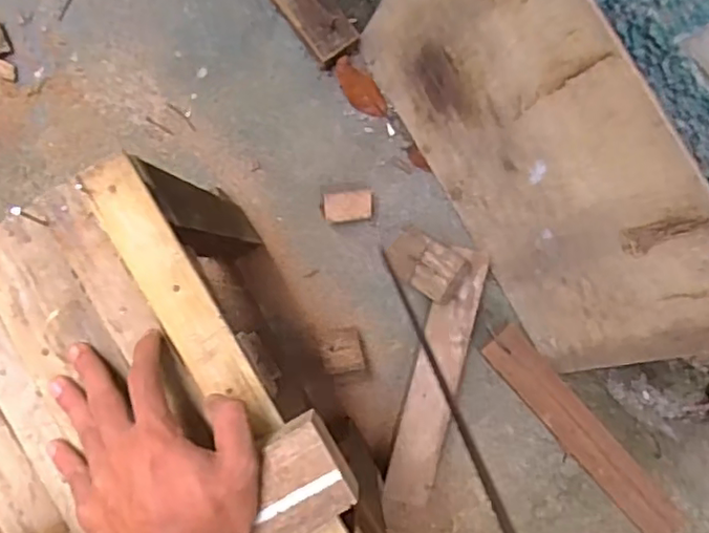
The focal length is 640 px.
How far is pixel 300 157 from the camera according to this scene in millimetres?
846

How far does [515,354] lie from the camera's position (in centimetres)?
80.4

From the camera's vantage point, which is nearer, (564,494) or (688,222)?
(688,222)

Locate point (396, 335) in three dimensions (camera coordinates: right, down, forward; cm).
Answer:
(5.6, 9.0, 84.6)

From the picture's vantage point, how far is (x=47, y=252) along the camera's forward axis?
0.443 metres

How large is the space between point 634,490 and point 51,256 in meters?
0.721

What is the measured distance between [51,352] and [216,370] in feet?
0.372

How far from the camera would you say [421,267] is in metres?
0.785

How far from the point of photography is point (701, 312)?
60.7 centimetres

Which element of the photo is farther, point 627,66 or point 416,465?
point 416,465

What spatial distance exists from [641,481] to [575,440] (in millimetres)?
94

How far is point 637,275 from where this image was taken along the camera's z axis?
2.132 feet

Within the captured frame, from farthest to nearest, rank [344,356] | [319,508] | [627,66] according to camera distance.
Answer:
[344,356] > [627,66] > [319,508]

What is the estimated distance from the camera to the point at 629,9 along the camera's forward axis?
565 mm

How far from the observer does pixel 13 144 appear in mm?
831

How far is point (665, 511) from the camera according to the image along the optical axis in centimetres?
80.3

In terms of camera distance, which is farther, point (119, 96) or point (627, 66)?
point (119, 96)

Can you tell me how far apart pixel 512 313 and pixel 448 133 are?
0.246 m

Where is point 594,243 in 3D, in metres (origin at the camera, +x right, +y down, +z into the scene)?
(0.252, -0.024, 0.677)

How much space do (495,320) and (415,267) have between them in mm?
139

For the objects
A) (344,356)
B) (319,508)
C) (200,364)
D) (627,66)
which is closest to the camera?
(319,508)

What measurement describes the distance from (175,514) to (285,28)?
0.665 meters

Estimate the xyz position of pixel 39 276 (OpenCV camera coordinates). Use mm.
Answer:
(-217, 7, 442)
